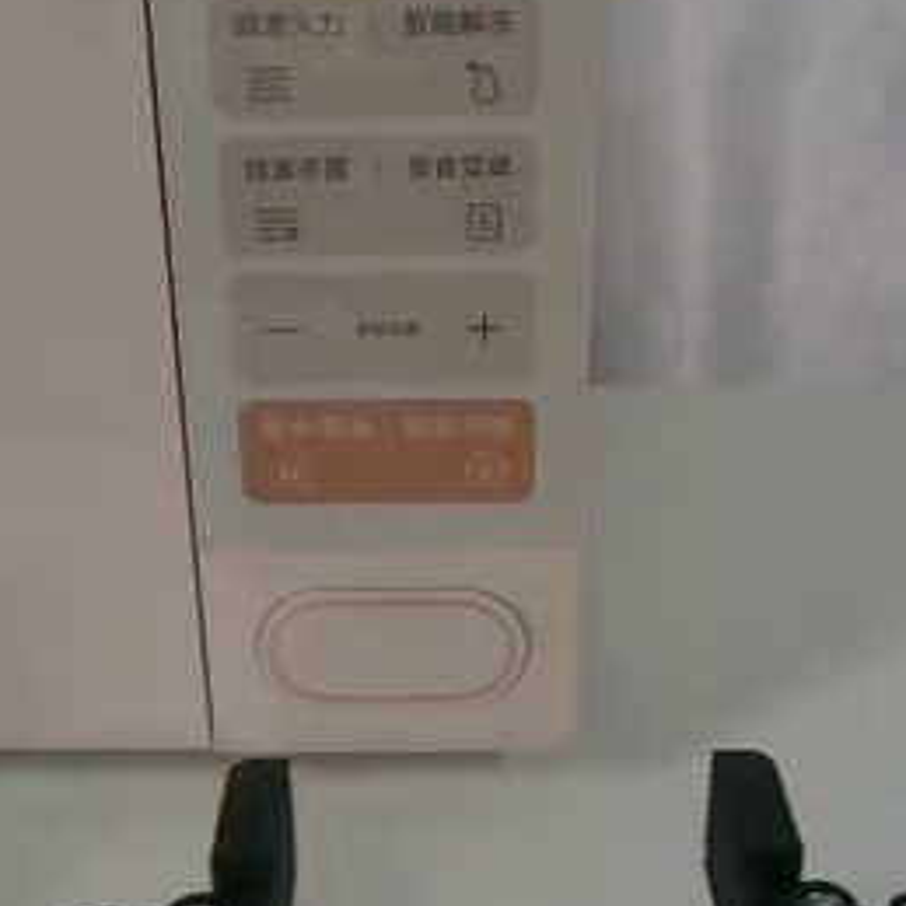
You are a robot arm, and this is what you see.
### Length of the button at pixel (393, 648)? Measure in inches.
~2.2 inches

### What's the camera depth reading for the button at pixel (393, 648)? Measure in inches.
~11.5 inches

